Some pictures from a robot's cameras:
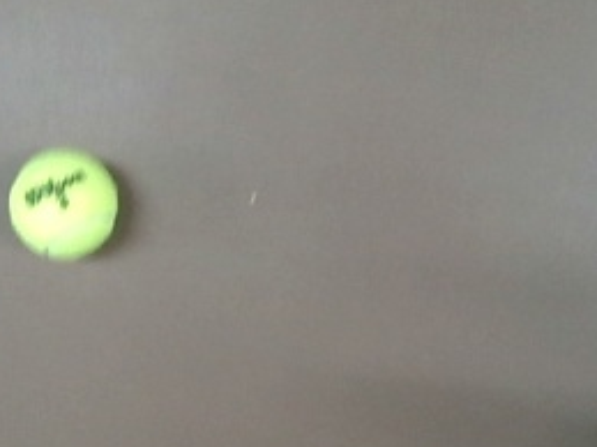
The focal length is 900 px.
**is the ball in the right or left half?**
Left.

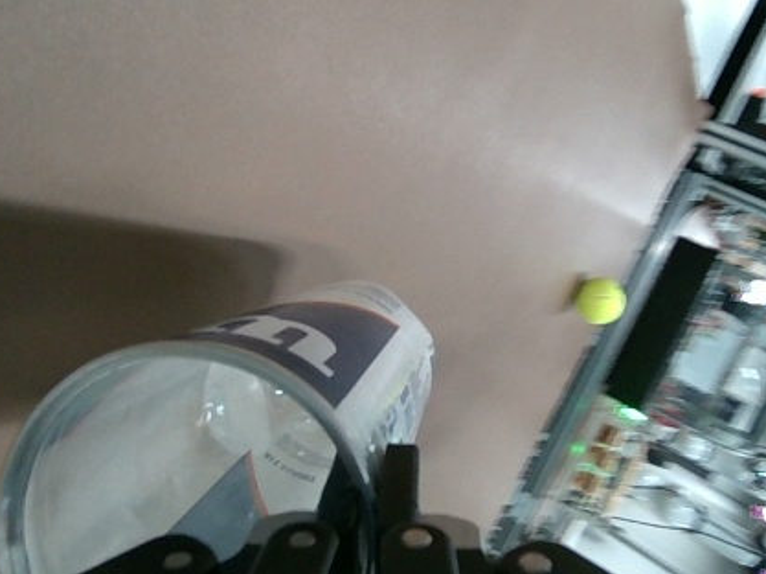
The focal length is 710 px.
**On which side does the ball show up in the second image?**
Right.

